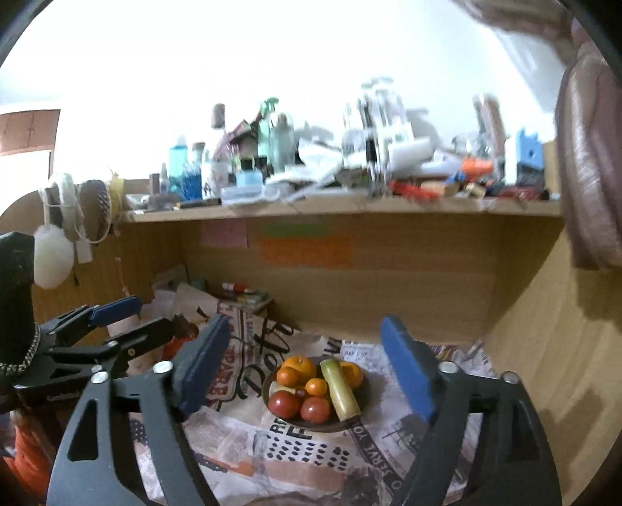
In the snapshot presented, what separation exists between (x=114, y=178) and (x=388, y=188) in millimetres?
526

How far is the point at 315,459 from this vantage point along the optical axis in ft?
0.814

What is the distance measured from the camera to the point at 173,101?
0.537m

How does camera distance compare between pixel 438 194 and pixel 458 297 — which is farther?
pixel 458 297

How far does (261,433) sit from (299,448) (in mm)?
69

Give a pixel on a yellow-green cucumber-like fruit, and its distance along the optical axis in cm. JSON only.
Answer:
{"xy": [341, 390], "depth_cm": 32.7}

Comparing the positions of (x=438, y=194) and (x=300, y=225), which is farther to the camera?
(x=300, y=225)

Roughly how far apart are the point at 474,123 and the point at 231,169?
469 millimetres

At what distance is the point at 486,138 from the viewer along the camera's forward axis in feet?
0.788

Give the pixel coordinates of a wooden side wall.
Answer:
(552,350)

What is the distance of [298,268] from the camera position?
1.710ft

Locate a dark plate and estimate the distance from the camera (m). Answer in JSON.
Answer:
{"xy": [363, 392], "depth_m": 0.368}

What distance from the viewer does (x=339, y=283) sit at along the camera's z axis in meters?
0.497

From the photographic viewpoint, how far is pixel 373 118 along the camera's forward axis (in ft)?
1.162

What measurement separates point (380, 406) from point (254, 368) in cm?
27.0

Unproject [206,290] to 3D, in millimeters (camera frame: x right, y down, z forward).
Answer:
(-265, 89, 609)

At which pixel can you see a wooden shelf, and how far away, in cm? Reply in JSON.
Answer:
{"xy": [341, 206], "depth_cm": 24.2}

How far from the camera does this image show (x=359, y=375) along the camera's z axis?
38.0cm

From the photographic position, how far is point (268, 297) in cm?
56.2

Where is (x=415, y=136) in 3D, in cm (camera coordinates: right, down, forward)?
(21.3, -23.4, 38.4)

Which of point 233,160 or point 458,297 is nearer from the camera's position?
point 233,160
